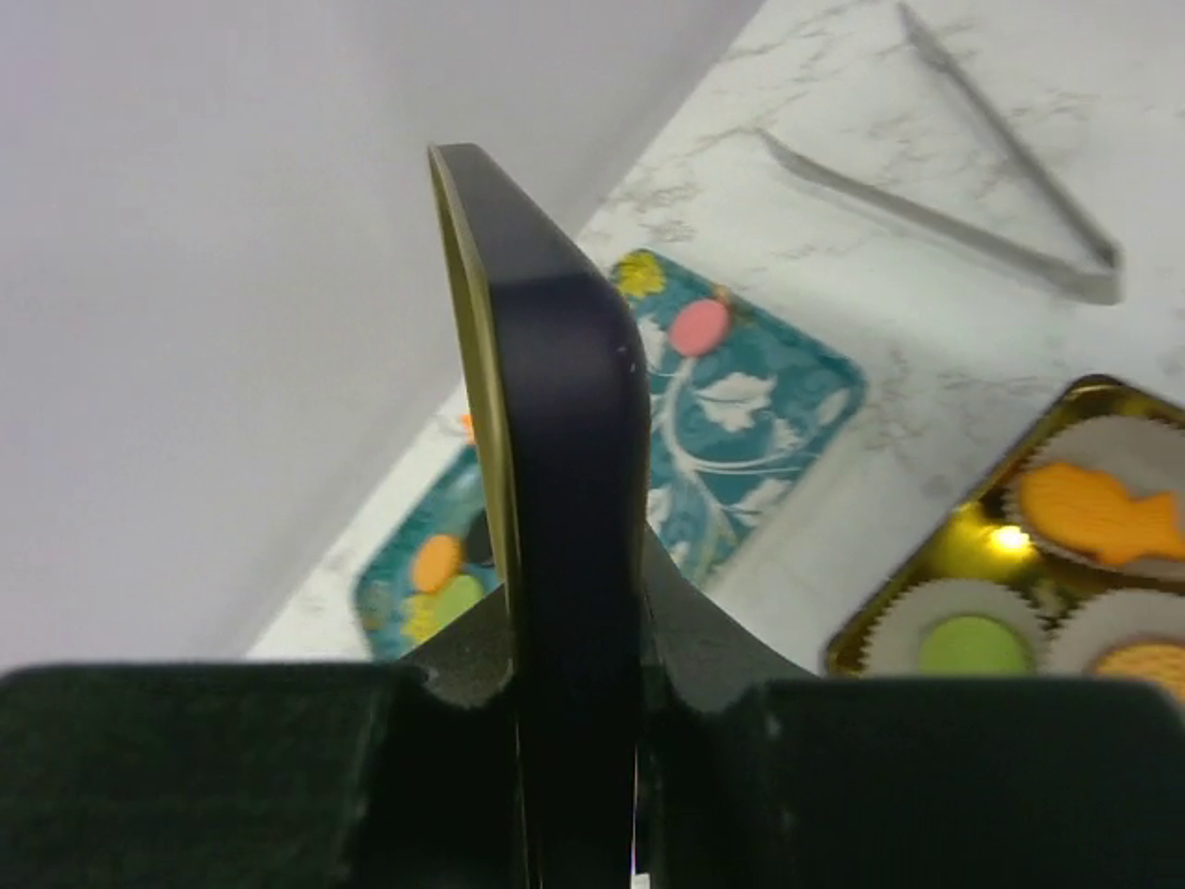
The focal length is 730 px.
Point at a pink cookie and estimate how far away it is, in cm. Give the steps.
Position in the image: (700, 325)
Edges: (676, 350), (723, 303)
Size in pixels = √((723 - 676)² + (350 - 303)²) = 66 px
Actual size ≈ 4.5 cm
Depth = focal length × actual size / size in pixels = 730 × 4.5 / 66 = 49.8 cm
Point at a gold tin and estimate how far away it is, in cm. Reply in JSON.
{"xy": [976, 545], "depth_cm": 30.7}
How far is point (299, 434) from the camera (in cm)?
64.8
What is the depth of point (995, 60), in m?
0.465
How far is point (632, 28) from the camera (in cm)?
62.6
